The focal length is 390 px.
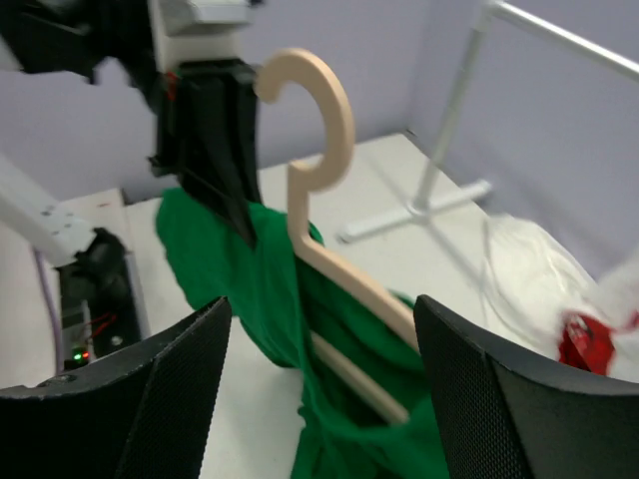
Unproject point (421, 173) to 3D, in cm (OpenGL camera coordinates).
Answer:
(22.4, 17.2, -92.9)

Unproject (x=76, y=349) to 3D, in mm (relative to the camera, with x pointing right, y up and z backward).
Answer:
(-386, -160, -597)

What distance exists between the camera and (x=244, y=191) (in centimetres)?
30.2

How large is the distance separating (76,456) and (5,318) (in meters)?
0.75

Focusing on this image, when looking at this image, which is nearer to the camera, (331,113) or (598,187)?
(331,113)

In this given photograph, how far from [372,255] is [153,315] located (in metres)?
0.40

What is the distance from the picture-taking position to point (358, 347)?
0.28 meters

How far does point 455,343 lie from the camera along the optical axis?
106mm

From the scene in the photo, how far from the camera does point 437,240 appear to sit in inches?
30.96

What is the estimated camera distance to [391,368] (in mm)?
264

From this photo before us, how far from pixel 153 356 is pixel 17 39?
33.8 cm

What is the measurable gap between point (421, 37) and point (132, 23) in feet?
2.63

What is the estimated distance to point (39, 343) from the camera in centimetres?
60.3

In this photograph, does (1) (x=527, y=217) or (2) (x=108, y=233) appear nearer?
(2) (x=108, y=233)

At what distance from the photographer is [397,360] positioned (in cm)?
25.0

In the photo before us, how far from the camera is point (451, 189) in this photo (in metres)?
0.89

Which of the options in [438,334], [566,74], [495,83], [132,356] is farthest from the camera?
[495,83]

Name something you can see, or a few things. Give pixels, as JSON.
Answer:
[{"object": "hanger", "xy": [329, 131]}]
